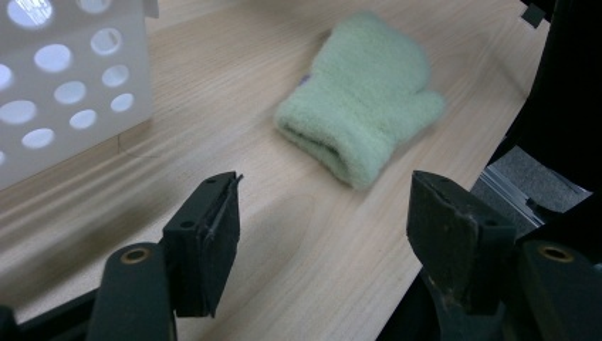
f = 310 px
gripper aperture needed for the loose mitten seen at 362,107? 2.9 in.
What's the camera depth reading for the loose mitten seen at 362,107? 6.8 in.
